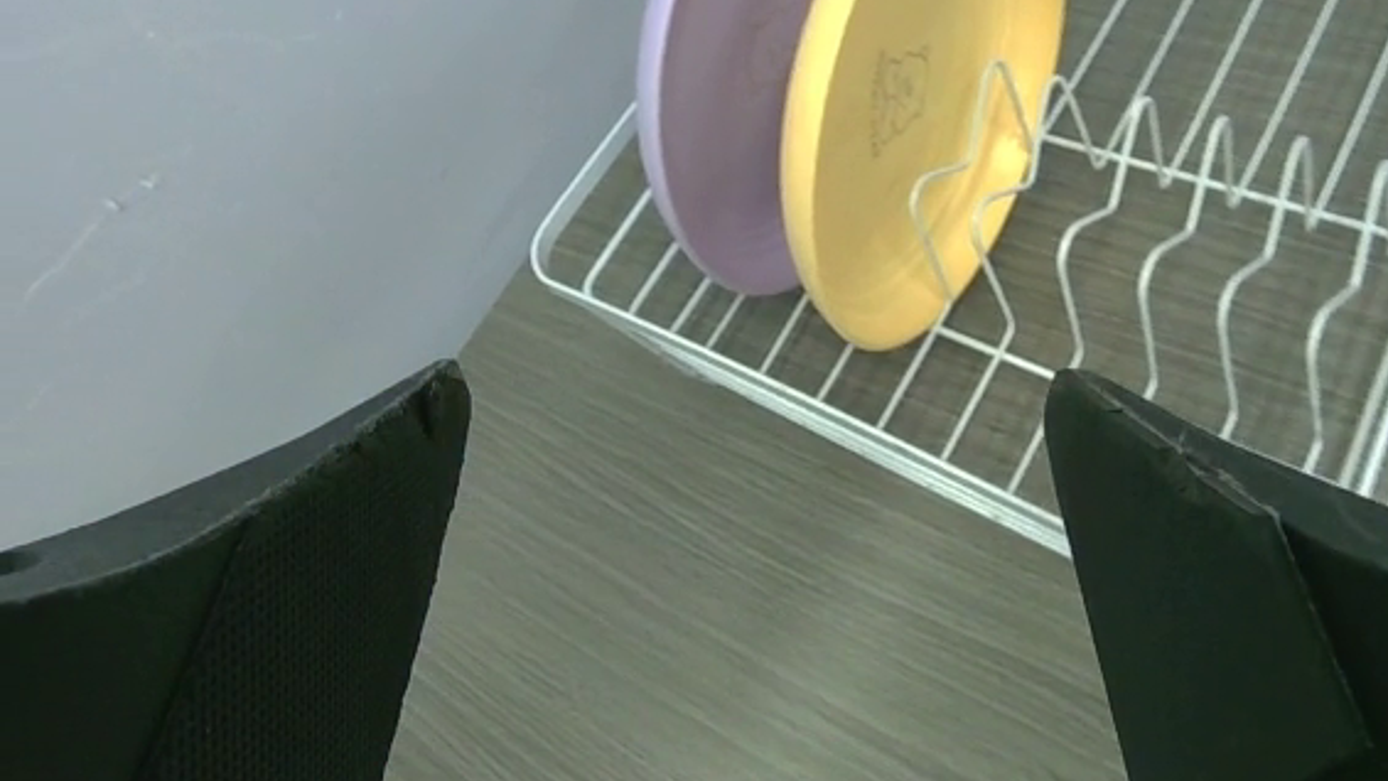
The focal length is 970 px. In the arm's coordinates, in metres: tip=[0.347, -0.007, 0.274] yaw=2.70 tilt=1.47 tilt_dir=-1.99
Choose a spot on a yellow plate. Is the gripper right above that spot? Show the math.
Yellow plate: pixel (922, 77)
Going straight down, the gripper lands at: (943, 694)
Gap right in the picture: about 0.023 m, ignoring height (the point only appears left of the landing spot because of the viewpoint)
Gap up in the picture: about 0.206 m
Picture right, in the arm's axes = (cos(yaw), sin(yaw)) = (cos(2.70), sin(2.70)) = (-0.904, 0.427)
Picture up, in the arm's axes = (-sin(yaw), cos(yaw)) = (-0.427, -0.904)
Move = gap right * picture right + gap up * picture up = 0.023 * (-0.904, 0.427) + 0.206 * (-0.427, -0.904) = (-0.109, -0.176) m
New position = tip + move = (0.347, -0.007) + (-0.109, -0.176) = (0.238, -0.183) m
Length of the move = sqrt((-0.109)^2 + (-0.176)^2) = 0.207 m
Lined up (within 0.02 m)? 0.207 >= 0.02, so no
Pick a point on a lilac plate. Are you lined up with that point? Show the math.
Lilac plate: pixel (725, 50)
Going straight down, the gripper lands at: (943, 694)
Gap right in the picture: about -0.047 m
Gap up in the picture: about 0.205 m
Picture right, in the arm's axes = (cos(yaw), sin(yaw)) = (cos(2.70), sin(2.70)) = (-0.904, 0.427)
Picture up, in the arm's axes = (-sin(yaw), cos(yaw)) = (-0.427, -0.904)
Move = gap right * picture right + gap up * picture up = -0.047 * (-0.904, 0.427) + 0.205 * (-0.427, -0.904) = (-0.045, -0.205) m
New position = tip + move = (0.347, -0.007) + (-0.045, -0.205) = (0.302, -0.212) m
Length of the move = sqrt((-0.045)^2 + (-0.205)^2) = 0.210 m
Lined up (within 0.02 m)? 0.210 >= 0.02, so no
